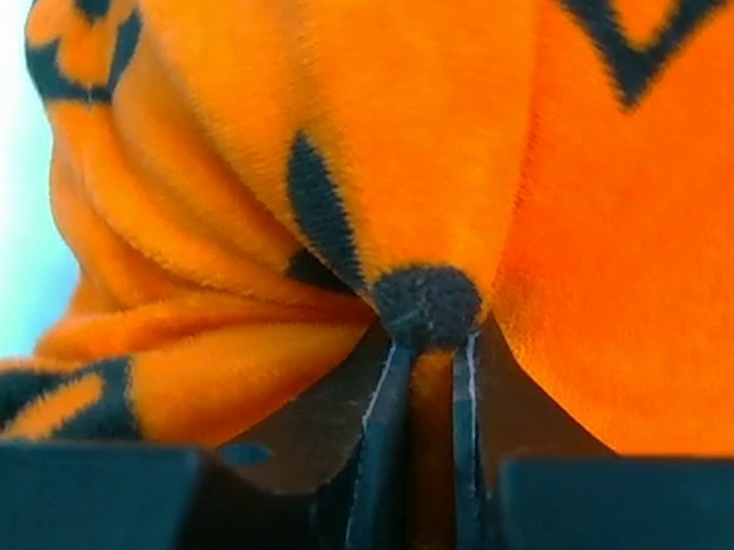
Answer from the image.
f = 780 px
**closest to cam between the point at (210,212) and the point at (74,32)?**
point at (210,212)

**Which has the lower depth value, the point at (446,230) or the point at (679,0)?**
point at (446,230)

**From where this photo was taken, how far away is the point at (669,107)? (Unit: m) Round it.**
0.15

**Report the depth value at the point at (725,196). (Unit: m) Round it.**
0.15

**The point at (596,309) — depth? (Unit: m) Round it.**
0.14

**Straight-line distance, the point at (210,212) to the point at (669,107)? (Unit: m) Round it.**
0.09

